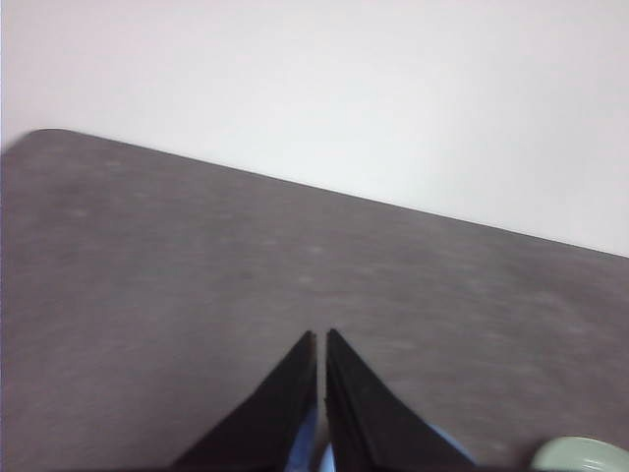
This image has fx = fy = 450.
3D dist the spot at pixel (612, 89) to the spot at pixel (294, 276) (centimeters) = 62
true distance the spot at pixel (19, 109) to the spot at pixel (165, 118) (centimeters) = 21
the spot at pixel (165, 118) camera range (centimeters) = 70
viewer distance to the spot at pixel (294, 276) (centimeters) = 57
